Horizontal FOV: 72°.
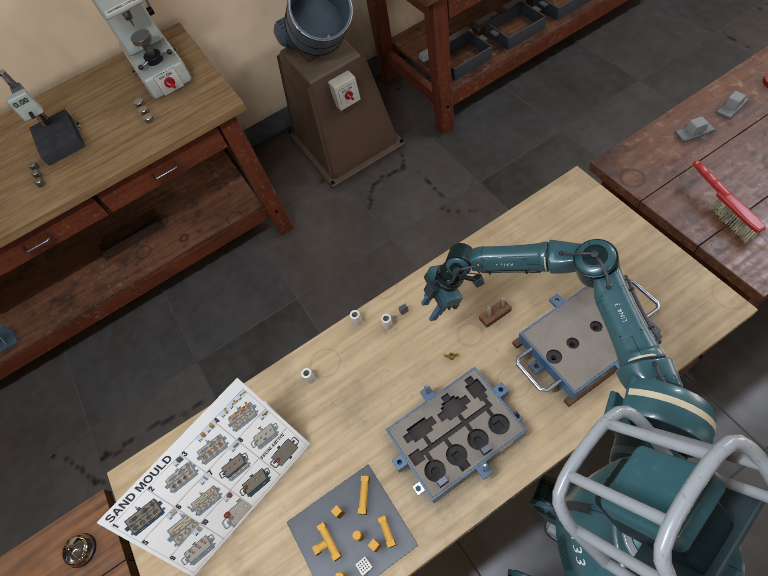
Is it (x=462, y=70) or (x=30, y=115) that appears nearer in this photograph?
(x=30, y=115)

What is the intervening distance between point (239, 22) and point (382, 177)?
105.3 cm

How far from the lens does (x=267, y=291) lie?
266.6 centimetres

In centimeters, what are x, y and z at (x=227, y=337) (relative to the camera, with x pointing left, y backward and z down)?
(76.4, -257.0, 24.2)

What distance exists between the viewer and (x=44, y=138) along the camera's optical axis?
2.113 metres

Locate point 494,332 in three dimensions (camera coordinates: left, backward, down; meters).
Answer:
(-0.315, -1.502, 0.127)

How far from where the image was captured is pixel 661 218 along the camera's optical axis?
1.602m

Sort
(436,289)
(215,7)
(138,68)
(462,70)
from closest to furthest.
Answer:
(436,289), (138,68), (215,7), (462,70)

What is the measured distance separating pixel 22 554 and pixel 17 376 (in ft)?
4.946

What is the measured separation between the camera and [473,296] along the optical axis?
5.148 ft

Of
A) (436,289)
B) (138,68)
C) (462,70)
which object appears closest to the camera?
(436,289)

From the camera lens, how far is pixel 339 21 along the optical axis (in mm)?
2427

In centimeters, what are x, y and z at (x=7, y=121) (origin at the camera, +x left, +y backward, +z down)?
(164.2, -229.5, -72.6)

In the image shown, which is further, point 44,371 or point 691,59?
point 691,59

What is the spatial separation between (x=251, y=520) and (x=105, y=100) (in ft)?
6.144

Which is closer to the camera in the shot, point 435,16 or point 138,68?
point 138,68

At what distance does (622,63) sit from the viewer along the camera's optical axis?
3053 millimetres

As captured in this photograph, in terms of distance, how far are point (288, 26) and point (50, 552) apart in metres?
2.119

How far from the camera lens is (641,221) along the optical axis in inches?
63.12

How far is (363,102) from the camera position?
2.709 metres

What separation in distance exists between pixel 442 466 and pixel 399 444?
119 mm

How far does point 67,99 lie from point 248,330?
1.289 meters

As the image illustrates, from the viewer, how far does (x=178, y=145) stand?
207.9cm
